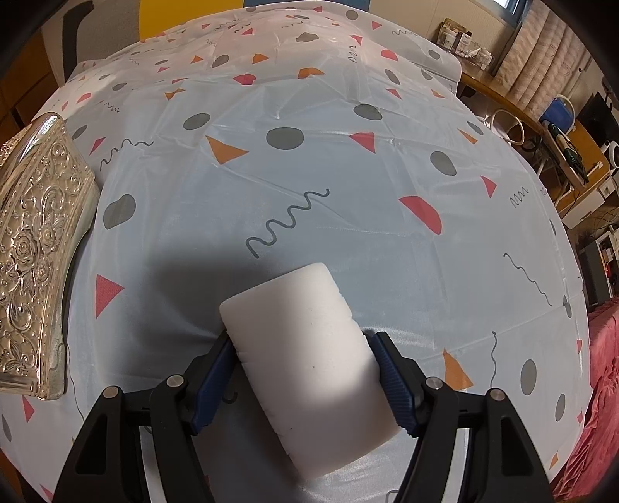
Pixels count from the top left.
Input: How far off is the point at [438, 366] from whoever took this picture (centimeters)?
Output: 11.8 centimeters
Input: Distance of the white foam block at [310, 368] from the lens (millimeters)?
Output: 90 millimeters
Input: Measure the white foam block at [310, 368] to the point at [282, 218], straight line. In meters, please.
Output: 0.091 meters
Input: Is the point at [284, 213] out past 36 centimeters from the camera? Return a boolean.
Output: false
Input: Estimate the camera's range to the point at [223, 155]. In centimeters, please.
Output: 16.1 centimeters
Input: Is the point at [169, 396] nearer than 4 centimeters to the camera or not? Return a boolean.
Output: false
